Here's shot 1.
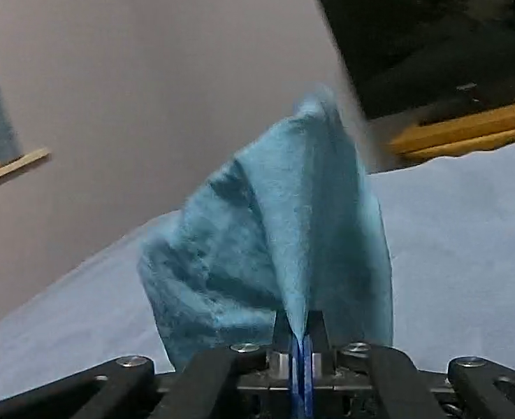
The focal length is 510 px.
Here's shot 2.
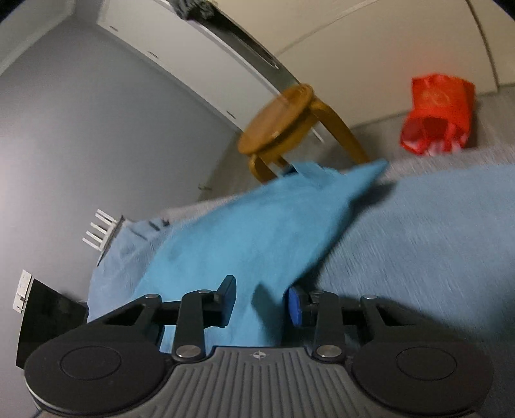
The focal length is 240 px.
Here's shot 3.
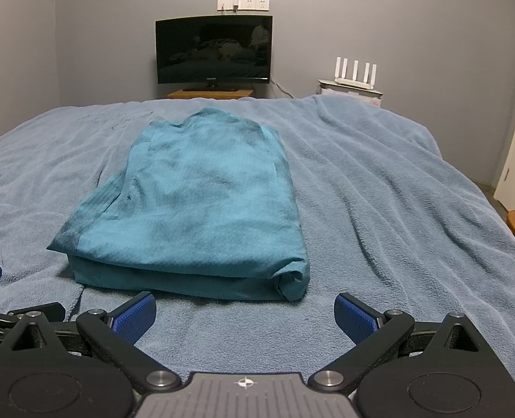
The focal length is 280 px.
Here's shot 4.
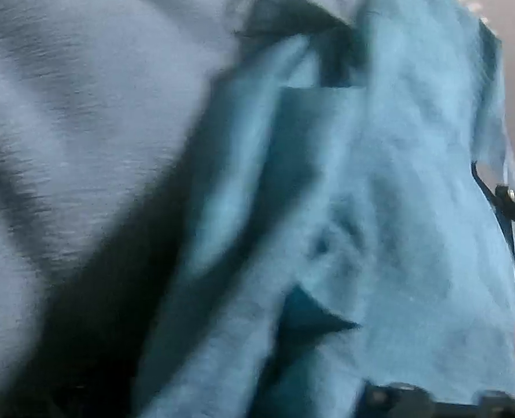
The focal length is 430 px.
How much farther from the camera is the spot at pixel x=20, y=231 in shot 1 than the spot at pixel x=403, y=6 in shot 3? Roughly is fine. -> 2 ft
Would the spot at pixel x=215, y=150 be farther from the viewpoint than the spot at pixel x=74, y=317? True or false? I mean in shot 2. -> True
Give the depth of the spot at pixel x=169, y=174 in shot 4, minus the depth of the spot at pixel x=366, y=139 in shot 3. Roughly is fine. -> -2 ft
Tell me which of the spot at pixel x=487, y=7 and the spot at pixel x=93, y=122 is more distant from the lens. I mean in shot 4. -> The spot at pixel x=487, y=7
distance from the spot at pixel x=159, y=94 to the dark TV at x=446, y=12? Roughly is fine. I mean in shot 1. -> 5 ft
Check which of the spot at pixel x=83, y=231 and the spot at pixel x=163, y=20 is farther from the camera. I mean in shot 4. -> The spot at pixel x=163, y=20
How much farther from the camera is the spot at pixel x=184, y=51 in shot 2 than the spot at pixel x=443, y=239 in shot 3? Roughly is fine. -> 5 ft
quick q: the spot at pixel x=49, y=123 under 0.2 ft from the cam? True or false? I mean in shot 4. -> False
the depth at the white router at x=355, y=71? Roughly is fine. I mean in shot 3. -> 6 ft
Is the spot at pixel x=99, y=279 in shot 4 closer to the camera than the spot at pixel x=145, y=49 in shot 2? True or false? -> True
